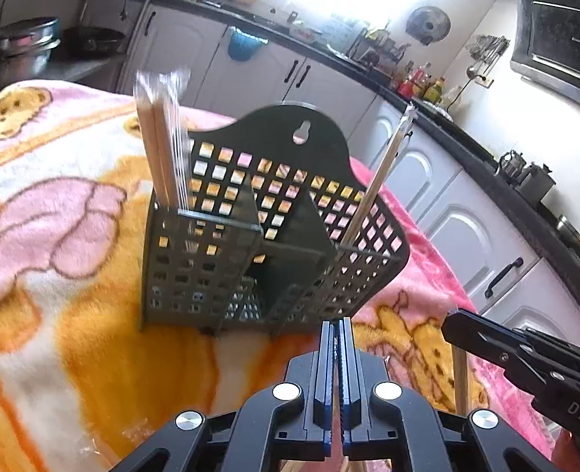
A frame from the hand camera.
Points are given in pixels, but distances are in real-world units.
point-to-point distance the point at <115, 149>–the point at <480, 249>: 78 centimetres.
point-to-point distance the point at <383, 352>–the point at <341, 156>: 19 centimetres.
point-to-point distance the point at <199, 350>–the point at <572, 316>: 63 centimetres.
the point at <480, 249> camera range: 66 centimetres.
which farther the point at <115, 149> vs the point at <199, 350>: The point at <115, 149>.
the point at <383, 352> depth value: 28 centimetres.
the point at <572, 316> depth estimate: 39 centimetres.
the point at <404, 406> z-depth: 6 centimetres.
